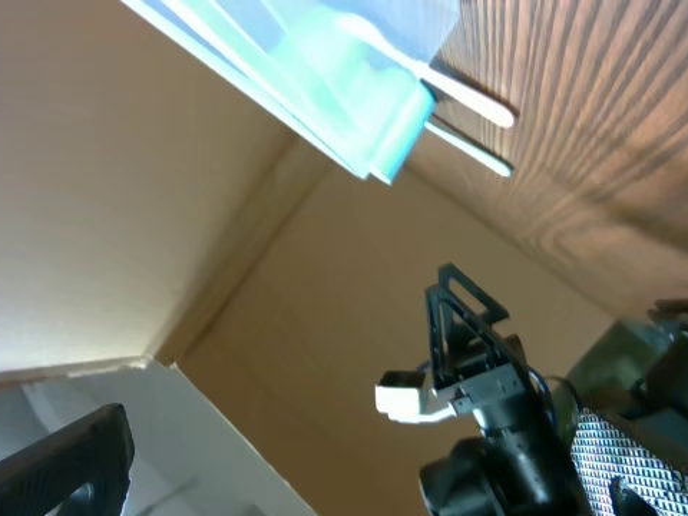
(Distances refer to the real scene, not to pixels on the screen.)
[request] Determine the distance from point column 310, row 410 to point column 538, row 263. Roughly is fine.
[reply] ~575 millimeters
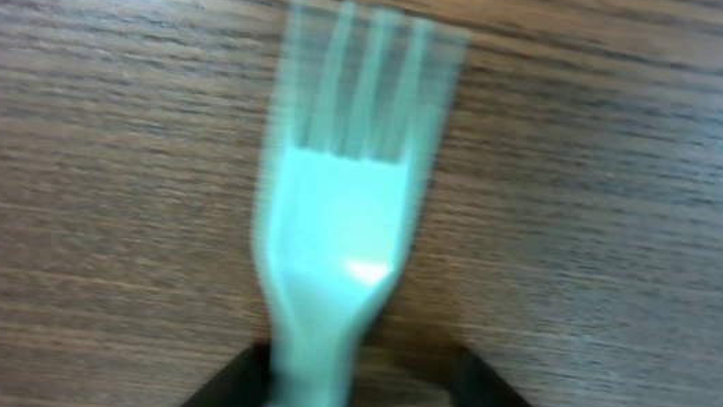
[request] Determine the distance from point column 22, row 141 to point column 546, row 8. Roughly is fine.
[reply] ~91 millimeters
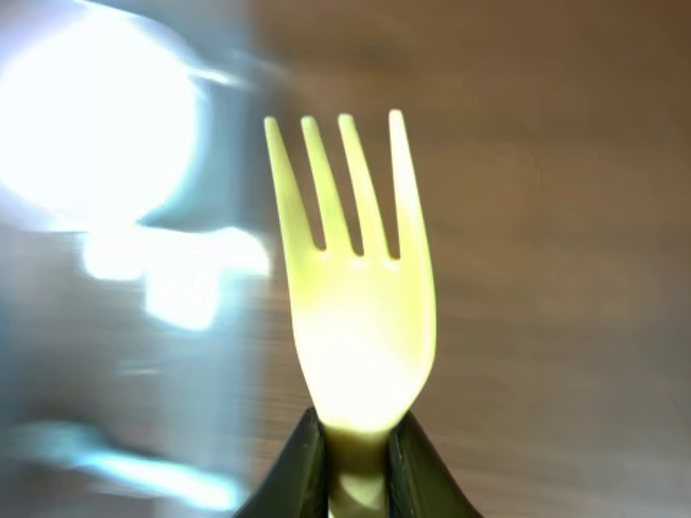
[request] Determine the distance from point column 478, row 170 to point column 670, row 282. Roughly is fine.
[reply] ~119 millimeters
